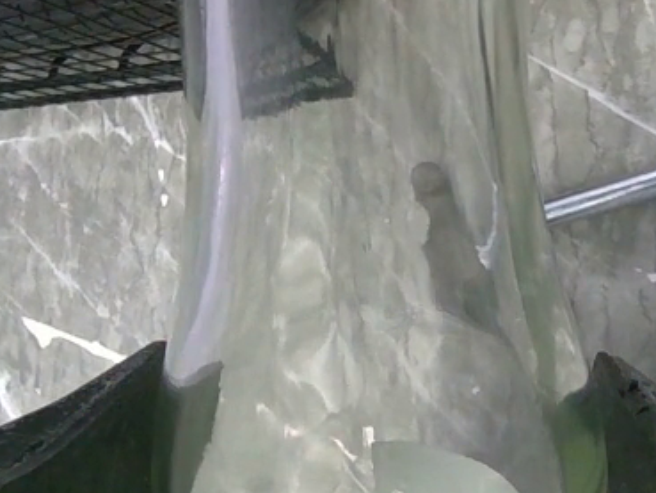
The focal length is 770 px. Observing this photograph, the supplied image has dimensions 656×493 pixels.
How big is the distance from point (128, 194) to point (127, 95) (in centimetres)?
4.2

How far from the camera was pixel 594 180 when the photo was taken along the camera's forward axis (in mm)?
231

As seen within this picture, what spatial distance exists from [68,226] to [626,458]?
0.296 m

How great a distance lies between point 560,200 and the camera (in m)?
0.230

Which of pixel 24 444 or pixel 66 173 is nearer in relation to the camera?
pixel 24 444

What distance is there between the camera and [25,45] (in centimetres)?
31.9

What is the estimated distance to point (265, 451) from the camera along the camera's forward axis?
0.103m

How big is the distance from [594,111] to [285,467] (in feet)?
0.570

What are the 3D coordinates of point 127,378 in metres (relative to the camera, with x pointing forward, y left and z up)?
(0.125, 0.031, -0.021)

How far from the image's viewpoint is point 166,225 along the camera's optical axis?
0.327 meters

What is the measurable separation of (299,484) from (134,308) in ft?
0.806

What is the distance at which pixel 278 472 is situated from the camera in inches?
4.01

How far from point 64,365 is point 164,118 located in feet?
0.390

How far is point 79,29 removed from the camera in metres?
0.301

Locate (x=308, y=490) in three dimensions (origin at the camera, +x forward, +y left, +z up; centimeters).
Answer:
(10.0, 0.2, -3.2)

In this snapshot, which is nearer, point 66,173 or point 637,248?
point 637,248

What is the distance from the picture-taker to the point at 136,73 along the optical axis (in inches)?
12.84

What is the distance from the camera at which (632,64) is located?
8.96 inches

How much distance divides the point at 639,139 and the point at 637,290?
0.046 metres

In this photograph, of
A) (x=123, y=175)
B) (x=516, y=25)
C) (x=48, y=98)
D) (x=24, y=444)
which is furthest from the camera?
(x=48, y=98)

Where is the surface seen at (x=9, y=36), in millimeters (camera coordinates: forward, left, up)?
(313, 119, 79)

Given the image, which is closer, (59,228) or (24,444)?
(24,444)

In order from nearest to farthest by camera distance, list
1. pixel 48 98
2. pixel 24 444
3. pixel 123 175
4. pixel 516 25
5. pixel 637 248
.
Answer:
pixel 24 444
pixel 637 248
pixel 516 25
pixel 123 175
pixel 48 98
